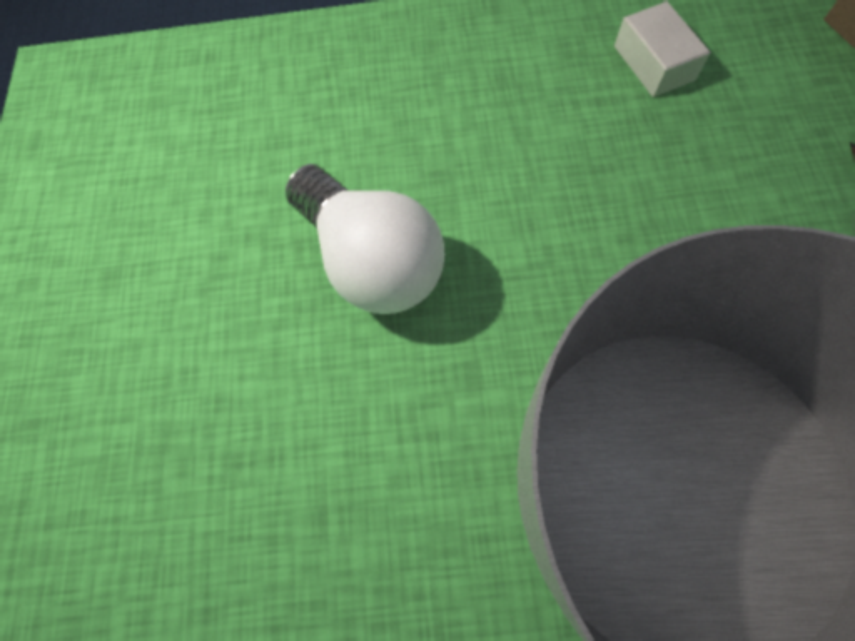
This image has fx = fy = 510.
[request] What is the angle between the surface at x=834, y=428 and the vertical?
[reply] 9°
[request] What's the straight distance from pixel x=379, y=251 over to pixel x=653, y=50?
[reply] 20.6 cm
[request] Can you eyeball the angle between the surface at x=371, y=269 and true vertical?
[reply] 48°
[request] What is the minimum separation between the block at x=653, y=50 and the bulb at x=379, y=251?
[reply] 16.2 cm
